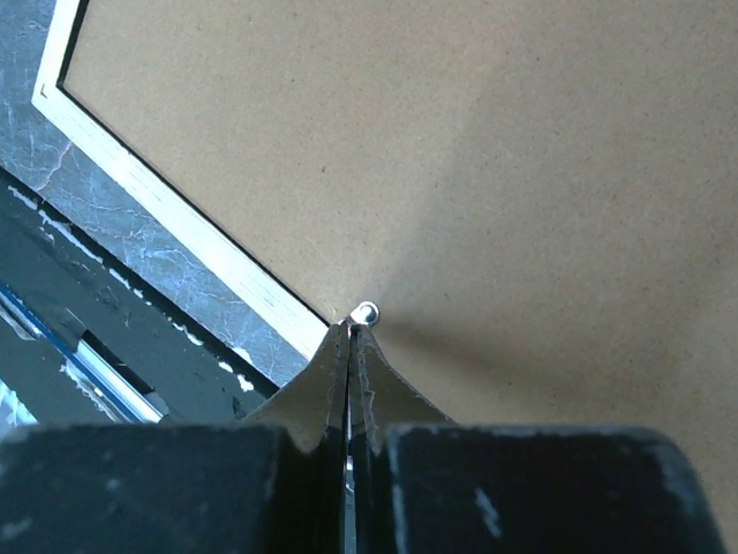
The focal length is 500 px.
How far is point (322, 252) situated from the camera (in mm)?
167

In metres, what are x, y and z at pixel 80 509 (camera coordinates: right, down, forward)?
(-0.018, 0.014, 0.030)

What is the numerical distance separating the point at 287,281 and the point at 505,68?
0.095 meters

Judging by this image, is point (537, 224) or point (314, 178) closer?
point (537, 224)

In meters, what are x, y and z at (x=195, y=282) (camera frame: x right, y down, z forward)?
(-0.076, 0.002, 0.217)

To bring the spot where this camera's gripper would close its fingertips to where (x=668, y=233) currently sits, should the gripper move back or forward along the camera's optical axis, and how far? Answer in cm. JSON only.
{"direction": "back", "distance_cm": 2.7}

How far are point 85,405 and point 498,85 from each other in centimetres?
25.1

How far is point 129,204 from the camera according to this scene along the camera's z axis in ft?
0.766

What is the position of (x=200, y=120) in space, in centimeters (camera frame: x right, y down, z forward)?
(-6.4, -5.9, 18.7)

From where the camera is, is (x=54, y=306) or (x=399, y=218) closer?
(x=399, y=218)

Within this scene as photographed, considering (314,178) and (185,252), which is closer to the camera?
(314,178)

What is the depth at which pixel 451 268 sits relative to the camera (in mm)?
148

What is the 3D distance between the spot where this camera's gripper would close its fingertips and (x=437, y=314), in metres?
0.027

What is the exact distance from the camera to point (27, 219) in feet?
0.901

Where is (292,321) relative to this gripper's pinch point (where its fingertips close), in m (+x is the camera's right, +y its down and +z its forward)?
(-0.021, -0.002, 0.022)

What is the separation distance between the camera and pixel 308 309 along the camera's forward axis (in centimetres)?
16.9

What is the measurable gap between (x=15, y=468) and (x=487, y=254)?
0.414 ft

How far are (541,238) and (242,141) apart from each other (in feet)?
0.355

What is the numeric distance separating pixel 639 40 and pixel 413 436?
128mm

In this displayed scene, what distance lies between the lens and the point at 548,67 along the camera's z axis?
0.131 m

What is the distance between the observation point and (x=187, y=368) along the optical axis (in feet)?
0.736

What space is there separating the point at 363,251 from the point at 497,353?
2.03 inches

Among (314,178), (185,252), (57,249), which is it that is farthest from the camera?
(57,249)

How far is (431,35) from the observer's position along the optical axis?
144 millimetres

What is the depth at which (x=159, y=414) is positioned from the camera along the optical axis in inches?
9.30

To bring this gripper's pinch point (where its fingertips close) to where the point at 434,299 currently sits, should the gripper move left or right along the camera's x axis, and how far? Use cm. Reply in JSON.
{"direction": "right", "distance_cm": 2.5}

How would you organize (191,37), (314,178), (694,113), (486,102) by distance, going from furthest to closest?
(191,37)
(314,178)
(486,102)
(694,113)
